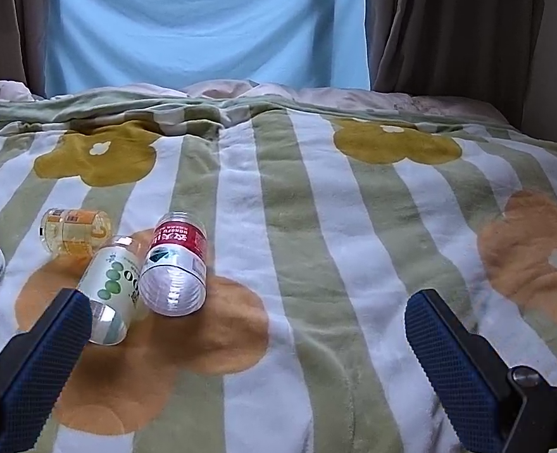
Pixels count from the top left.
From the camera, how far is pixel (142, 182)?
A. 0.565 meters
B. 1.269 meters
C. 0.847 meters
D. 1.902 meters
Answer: A.
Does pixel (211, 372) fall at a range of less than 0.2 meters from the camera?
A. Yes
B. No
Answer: B.
